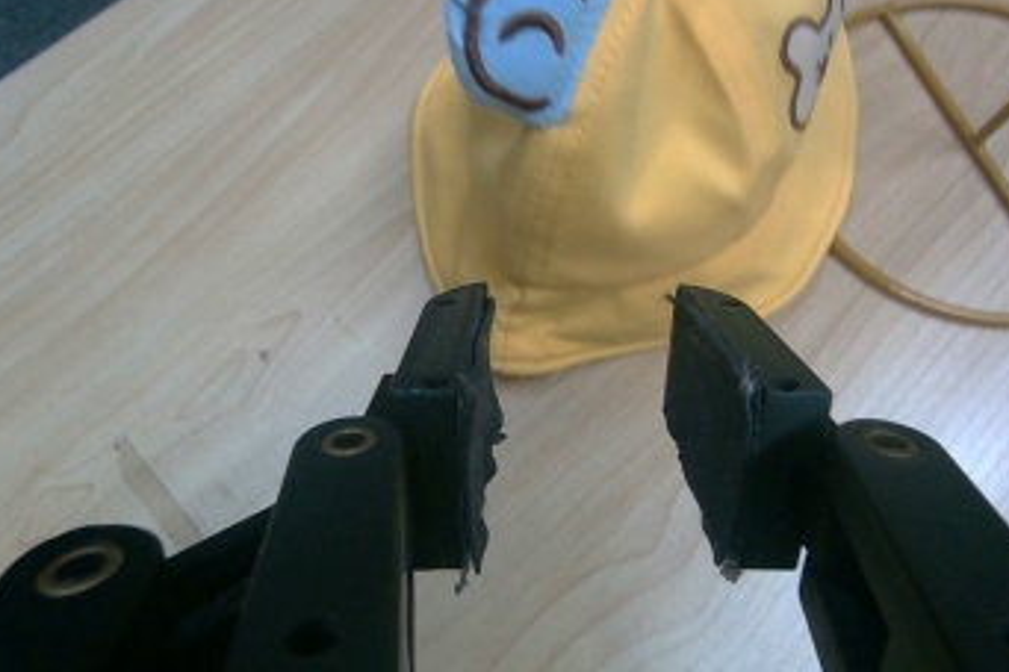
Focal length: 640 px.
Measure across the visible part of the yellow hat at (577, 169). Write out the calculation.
Real span ≈ 18.0 cm
Endpoints: (414, 169), (851, 169)
Span in pixels = 851 − 414 = 437 px
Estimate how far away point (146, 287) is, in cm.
27.0
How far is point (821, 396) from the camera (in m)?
0.075
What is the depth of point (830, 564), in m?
0.071
